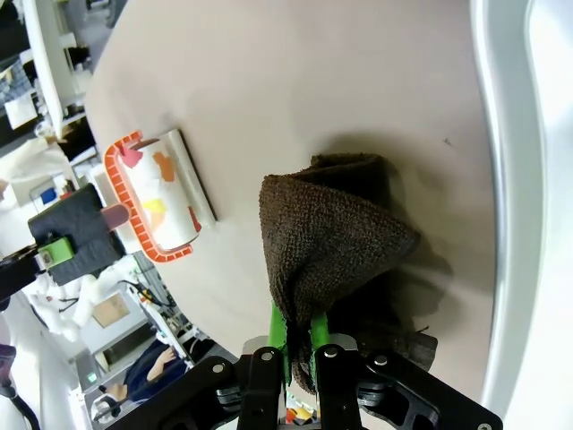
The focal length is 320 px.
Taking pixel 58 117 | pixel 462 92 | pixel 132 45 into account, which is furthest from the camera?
pixel 58 117

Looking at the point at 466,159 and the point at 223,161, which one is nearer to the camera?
the point at 466,159

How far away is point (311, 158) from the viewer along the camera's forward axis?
20.0 cm

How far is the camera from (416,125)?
13.8 cm

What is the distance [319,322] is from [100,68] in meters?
0.51

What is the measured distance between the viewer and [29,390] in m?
2.43

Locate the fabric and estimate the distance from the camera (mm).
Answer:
[328,243], 123 mm

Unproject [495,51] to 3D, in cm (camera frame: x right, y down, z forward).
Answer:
(6.5, -5.3, 7.7)

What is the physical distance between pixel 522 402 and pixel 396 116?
7.61 inches

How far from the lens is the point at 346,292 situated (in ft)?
0.41

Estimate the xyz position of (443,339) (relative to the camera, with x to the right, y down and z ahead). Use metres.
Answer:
(0.102, 0.077, 0.186)

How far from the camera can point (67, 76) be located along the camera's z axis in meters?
1.17

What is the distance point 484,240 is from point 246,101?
17.3cm

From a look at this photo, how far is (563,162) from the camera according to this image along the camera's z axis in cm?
9.0

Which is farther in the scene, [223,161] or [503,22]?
[223,161]

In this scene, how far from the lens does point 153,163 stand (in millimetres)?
285

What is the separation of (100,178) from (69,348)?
20.142ft

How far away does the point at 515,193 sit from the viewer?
0.10 metres
